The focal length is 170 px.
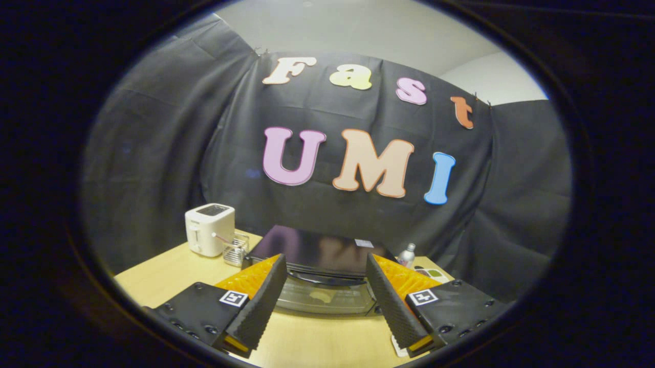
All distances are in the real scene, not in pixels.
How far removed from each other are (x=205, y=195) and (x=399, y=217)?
3.348 feet

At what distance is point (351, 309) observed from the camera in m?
0.31

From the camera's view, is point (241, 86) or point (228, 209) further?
point (241, 86)

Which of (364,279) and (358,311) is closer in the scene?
(364,279)

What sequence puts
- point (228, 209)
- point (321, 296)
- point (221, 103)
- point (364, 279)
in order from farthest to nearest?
point (221, 103) > point (228, 209) > point (321, 296) > point (364, 279)

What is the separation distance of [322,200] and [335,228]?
0.526ft

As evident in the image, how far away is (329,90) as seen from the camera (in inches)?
27.97

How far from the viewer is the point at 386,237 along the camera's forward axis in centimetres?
76.1

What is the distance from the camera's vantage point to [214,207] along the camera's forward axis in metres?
0.54

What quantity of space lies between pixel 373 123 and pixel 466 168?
624 millimetres

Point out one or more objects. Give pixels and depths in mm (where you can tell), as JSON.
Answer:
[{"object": "white pop-up toaster", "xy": [209, 229], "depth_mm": 403}, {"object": "black toaster oven", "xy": [320, 250], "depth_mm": 347}, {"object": "small bottle", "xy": [407, 255], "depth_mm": 513}, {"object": "wooden table", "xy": [169, 271]}, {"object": "white card", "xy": [398, 350]}, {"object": "small clear container", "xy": [235, 249]}]

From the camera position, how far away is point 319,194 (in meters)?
0.75

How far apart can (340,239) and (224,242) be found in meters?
0.39

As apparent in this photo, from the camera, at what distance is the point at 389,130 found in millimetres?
720

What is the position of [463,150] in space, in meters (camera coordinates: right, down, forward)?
(0.771, -0.273, 0.720)

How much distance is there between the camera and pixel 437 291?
6.1 centimetres

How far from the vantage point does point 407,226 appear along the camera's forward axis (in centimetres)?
75.6

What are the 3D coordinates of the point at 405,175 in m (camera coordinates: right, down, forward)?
(0.350, -0.083, 0.735)
